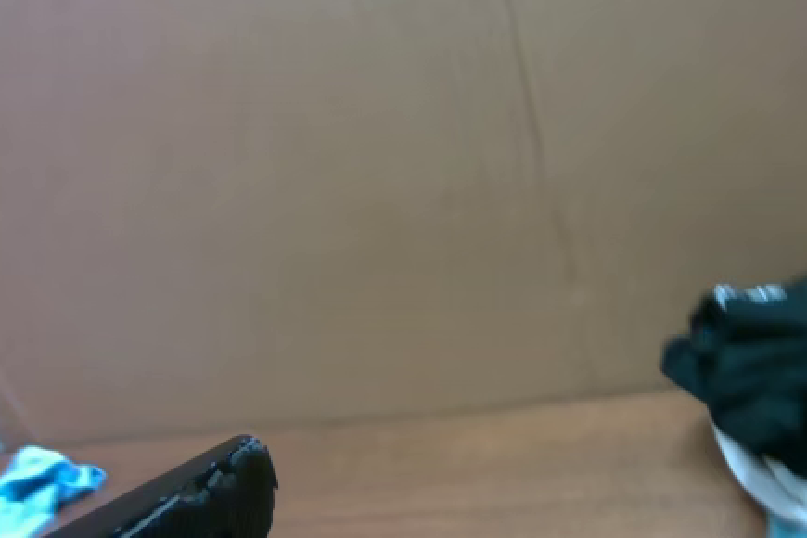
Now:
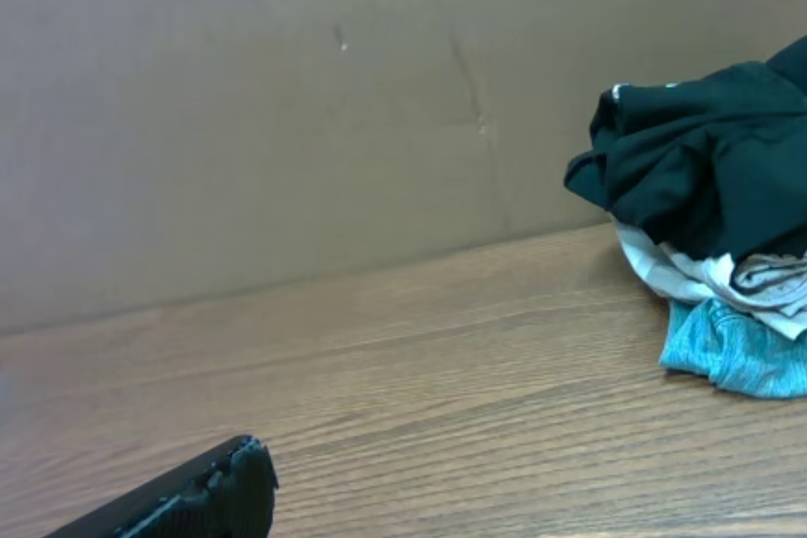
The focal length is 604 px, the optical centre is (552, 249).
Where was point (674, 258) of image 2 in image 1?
[774, 468]
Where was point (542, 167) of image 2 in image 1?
[633, 335]
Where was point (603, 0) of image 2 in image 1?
[701, 186]
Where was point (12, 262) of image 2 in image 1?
[134, 382]
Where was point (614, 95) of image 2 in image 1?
[721, 303]
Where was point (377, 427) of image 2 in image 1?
out of view
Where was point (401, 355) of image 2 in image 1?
[489, 529]
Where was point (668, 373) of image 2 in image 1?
out of view
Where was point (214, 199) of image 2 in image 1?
[319, 340]
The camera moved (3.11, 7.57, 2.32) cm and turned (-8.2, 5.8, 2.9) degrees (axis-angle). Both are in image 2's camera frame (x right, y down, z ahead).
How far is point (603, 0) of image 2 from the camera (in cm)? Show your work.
Same point in image 1: (701, 186)
Lens distortion: small
Corrected for the turn = (701, 186) rotated by (8.2, -5.8, -2.9) degrees = (635, 93)
Parallax in y = 93 - 0 = 93 px
Pixels from centre = 93 - 249 = -156 px
Depth = (focal length * move down - pixels from centre * move ahead) / parallax = (604 * 7.57 - (-156) * 2.32) / 93 = (4572.28 - (-361.92)) / 93 = 4934.2 / 93 = 53.1 cm
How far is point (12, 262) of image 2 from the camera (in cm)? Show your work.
Same point in image 1: (134, 382)
Lens distortion: too large to triangulate
Estimated depth: about 69.1 cm
